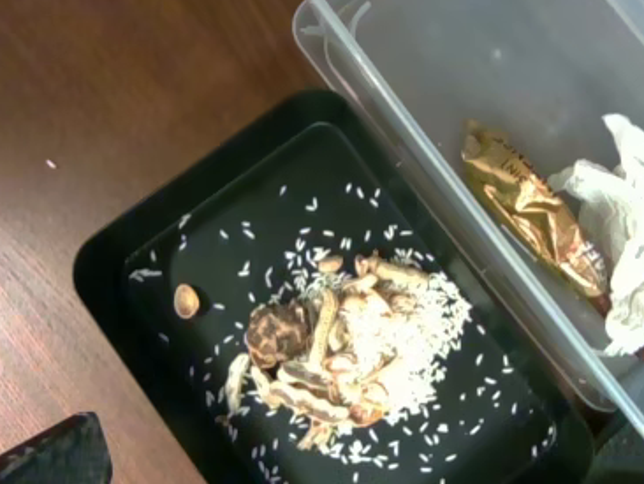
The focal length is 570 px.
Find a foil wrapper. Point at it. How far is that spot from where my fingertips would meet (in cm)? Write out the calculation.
Where the fingertips would meet: pixel (385, 441), depth ≈ 9.5 cm
Foil wrapper: pixel (507, 185), depth ≈ 33.4 cm
Forward = object depth - fingertip depth = 33.4 - 9.5 = 23.9 cm
Right of the fingertips ≈ 6.9 cm
Down from the fingertips ≈ -6.5 cm
Straight-line distance = sqrt(forward^2 + right^2 + down^2) = sqrt(23.9^2 + 6.9^2 + (-6.5)^2) = 25.7 cm
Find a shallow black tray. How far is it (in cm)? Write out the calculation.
Pixel: (305, 155)
Opposite edges: (193, 461), (471, 266)
Size in pixels = sqrt((471 - 193)^2 + (461 - 266)^2) = 340 px
Actual size ≈ 20.1 cm
Distance from the camera = focal length * actual size / size in pixels = 570 * 20.1 / 340 = 33.7 cm
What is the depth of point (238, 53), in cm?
37.0
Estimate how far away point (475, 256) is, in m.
0.343
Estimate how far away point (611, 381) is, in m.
0.254
